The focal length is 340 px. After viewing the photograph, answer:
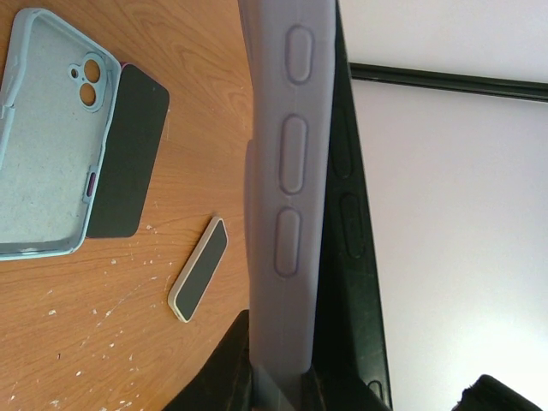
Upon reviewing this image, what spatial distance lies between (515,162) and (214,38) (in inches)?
28.19

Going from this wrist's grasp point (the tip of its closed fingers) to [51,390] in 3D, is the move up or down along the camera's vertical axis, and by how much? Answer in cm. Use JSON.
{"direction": "down", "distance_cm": 11.6}

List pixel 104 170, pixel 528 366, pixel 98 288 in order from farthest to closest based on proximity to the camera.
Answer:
pixel 528 366 > pixel 98 288 > pixel 104 170

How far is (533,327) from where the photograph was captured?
2.393 ft

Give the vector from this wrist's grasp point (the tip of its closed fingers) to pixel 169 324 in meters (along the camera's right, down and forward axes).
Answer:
(-0.138, 0.123, 0.353)

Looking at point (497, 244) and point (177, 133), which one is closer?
point (177, 133)

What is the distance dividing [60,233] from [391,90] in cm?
78.8

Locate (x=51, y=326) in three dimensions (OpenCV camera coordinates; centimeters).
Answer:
(-17.0, 9.3, 25.7)

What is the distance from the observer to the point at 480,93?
2.488 feet

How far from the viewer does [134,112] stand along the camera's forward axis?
0.933 feet

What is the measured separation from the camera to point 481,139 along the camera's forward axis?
0.77 m

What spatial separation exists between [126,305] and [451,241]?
71.8 centimetres

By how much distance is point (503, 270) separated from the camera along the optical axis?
2.456 ft

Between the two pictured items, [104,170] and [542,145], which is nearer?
[104,170]

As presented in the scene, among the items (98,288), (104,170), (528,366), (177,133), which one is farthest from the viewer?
(528,366)

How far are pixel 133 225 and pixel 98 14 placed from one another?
0.576ft

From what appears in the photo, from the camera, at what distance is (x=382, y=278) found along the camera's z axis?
2.671 feet

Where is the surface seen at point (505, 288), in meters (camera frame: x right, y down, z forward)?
(0.528, 0.184, 0.746)

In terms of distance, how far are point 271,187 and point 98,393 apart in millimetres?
378

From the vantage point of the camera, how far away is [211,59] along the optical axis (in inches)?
16.26

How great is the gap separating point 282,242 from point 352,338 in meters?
0.02

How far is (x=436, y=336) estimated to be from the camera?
780 millimetres

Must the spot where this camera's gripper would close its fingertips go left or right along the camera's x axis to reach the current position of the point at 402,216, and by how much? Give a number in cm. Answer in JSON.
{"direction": "right", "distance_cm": 31.6}

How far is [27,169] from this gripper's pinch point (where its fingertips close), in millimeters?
201

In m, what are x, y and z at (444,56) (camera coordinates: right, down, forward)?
(0.359, -0.309, 0.685)

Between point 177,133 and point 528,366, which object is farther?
point 528,366

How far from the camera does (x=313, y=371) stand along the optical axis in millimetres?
60
